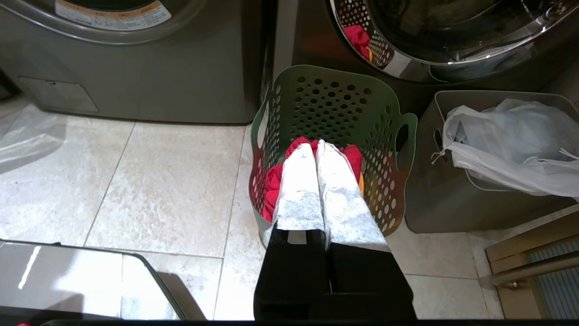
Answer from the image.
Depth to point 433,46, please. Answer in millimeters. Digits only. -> 616
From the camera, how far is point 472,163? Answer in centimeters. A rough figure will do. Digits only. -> 55
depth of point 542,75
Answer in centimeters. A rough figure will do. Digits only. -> 67
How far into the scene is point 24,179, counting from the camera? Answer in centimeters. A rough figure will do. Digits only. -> 75
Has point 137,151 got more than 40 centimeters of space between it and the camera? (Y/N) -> Y
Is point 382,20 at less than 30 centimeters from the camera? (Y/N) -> N
